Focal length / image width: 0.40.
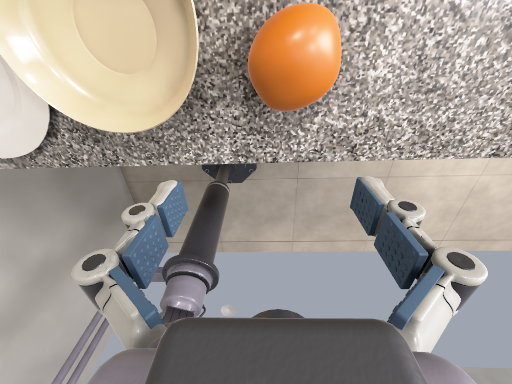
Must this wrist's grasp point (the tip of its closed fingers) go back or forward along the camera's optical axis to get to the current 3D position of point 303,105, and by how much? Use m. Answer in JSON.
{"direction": "forward", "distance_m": 0.154}

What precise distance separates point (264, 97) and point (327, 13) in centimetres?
11.0

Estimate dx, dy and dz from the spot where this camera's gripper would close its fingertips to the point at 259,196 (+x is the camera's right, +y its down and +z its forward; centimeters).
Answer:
(1.8, 3.2, 143.4)

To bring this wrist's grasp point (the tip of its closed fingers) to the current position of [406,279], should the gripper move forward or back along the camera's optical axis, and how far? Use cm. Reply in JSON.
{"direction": "back", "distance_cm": 5.1}

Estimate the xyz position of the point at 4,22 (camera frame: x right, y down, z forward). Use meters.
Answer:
(-0.315, -0.213, 0.274)

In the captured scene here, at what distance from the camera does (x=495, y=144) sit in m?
0.389

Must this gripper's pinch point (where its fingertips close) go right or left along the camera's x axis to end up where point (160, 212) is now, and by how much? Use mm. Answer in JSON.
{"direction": "left", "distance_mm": 57}

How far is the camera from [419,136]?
0.385 metres

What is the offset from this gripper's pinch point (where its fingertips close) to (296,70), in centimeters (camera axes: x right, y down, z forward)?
(3.8, -13.9, 10.8)

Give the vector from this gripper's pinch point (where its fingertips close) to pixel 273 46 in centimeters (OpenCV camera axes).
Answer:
(1.2, -15.9, 9.8)

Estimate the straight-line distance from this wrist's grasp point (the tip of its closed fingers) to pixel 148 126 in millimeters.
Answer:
266

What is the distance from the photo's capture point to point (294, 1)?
291 millimetres

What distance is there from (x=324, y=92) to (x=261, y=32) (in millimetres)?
104

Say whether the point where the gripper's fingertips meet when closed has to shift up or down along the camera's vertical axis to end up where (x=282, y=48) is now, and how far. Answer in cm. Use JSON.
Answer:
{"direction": "up", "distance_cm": 15.6}

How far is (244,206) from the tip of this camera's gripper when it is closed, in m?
1.493

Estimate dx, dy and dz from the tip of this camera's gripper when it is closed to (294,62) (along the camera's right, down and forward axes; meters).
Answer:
(0.035, -0.144, 0.102)

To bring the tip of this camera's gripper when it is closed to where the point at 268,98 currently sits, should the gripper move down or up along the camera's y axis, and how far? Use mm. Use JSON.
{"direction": "up", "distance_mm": 124}

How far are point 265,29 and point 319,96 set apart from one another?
101 millimetres

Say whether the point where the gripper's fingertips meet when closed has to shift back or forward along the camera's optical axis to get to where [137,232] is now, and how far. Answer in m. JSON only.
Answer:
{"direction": "back", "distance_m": 0.043}

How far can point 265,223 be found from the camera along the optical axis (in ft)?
5.614
